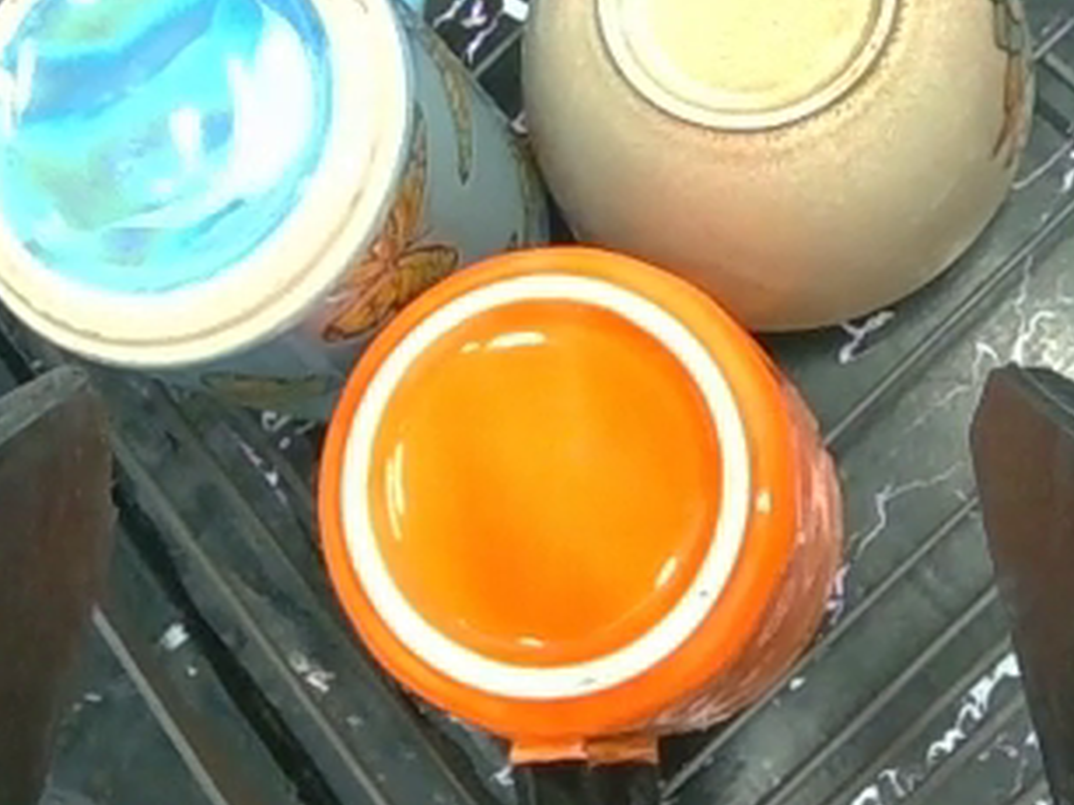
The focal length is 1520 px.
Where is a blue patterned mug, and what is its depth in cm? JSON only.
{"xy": [239, 166], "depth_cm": 24.7}
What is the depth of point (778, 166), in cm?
28.7
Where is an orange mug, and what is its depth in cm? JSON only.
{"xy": [578, 491], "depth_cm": 25.0}
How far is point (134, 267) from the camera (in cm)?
24.6
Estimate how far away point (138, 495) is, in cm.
39.4
